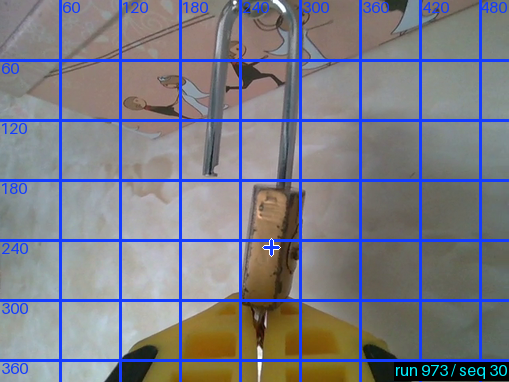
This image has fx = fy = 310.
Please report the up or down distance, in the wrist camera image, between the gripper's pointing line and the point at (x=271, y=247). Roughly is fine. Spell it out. Up by thirty-two millimetres
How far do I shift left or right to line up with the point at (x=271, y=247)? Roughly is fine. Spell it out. Right by three millimetres
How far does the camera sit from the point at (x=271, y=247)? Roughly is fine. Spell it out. Seventy millimetres
